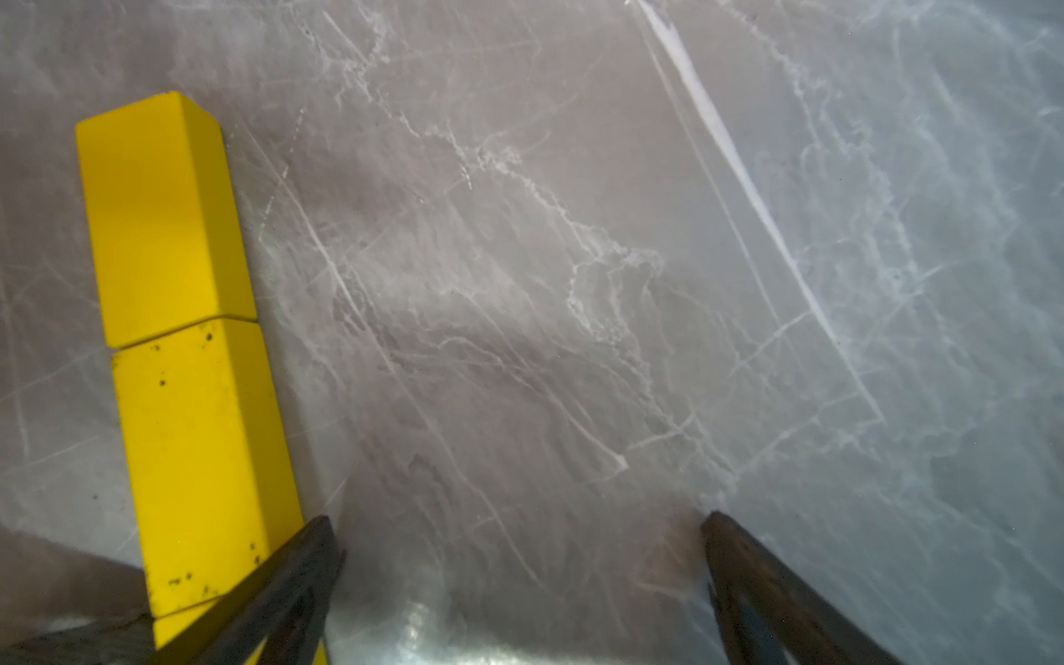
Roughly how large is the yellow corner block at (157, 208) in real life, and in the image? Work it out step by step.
Real size ≈ 6.1 cm
Edges: (137, 102), (181, 327)
Size in pixels = √((181 − 137)² + (327 − 102)²) = 229 px
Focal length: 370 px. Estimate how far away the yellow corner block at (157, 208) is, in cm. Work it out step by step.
Distance from the camera = focal length × real size ÷ size in pixels = 370 × 6.1 ÷ 229 = 9.9 cm
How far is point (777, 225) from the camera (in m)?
0.109
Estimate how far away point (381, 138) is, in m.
0.116
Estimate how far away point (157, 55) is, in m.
0.121
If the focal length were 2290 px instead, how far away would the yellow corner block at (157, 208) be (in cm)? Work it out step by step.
Distance from the camera = focal length × real size ÷ size in pixels = 2290 × 6.1 ÷ 229 = 61.0 cm
